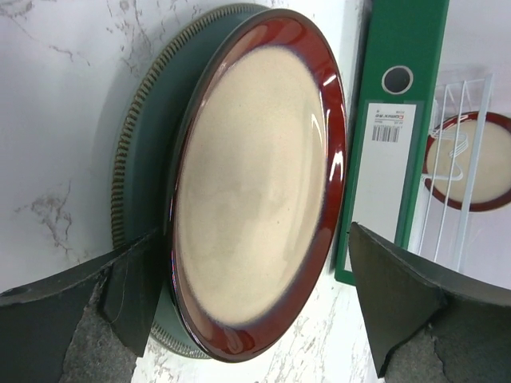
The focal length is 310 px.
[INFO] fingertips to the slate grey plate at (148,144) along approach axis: 0.7 inches
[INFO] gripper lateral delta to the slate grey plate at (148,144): Left: 1.8 inches
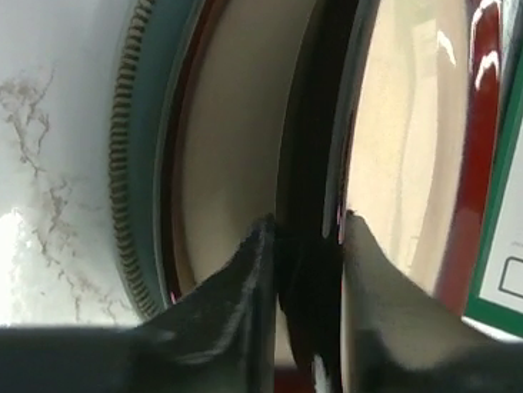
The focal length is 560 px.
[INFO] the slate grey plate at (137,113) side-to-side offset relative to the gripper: Left: 1.8 inches
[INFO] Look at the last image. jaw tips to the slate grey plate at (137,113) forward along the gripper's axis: 0.8 inches
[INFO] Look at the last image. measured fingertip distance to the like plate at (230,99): 1.6 inches
